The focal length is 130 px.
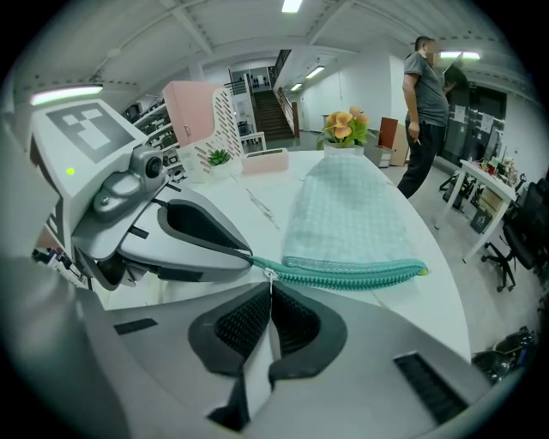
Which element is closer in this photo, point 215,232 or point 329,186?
point 215,232

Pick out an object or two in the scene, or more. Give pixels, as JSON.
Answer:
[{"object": "person", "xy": [425, 93]}]

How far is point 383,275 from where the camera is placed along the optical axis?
3.12 inches

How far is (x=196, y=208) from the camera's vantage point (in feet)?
0.369

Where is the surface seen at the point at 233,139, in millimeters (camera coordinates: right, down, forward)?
(-158, -320, 472)

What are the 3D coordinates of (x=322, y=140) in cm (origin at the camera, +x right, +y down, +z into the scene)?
(10.7, -16.6, 24.4)

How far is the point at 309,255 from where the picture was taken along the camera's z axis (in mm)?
111

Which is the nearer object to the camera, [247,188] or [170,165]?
[247,188]

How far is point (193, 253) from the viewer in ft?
0.267

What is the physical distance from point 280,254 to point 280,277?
0.030 metres

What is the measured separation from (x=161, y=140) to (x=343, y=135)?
11.185 feet

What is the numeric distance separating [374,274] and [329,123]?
0.291m

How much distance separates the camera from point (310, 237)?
123 mm

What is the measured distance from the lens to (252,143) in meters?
3.479

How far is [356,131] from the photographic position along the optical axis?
0.651 ft

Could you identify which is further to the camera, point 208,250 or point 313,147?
point 313,147

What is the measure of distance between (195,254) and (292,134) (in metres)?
5.221

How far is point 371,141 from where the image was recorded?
209.0 cm
